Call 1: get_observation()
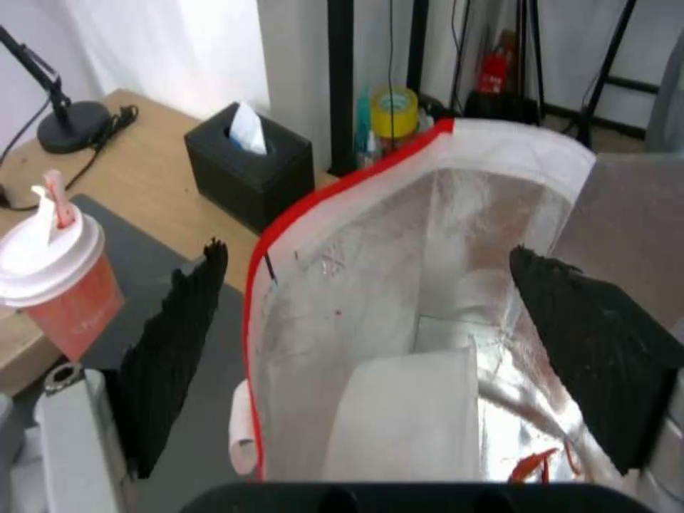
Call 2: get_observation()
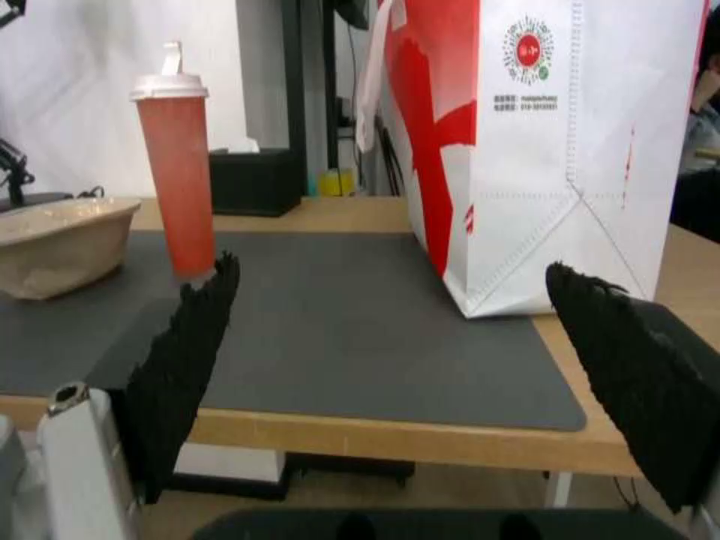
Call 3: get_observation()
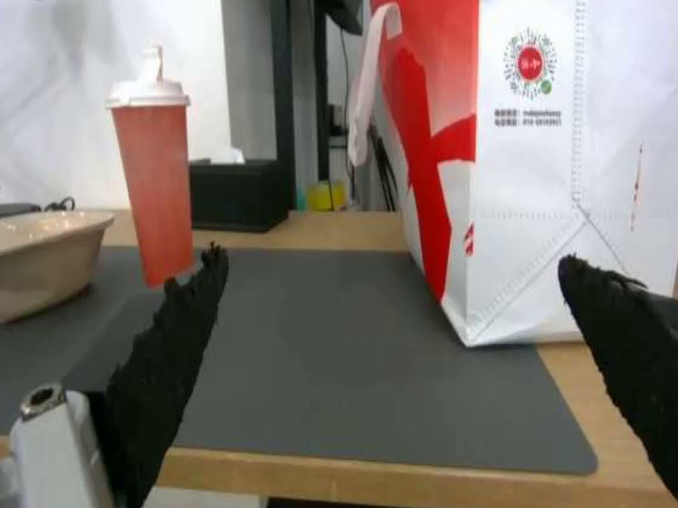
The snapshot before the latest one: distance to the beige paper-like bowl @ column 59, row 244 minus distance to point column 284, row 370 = 94 mm.
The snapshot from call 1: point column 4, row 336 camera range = 468 mm.
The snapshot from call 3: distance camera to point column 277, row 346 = 395 mm.
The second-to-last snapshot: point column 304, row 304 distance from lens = 426 mm.
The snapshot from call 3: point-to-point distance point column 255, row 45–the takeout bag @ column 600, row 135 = 903 mm.
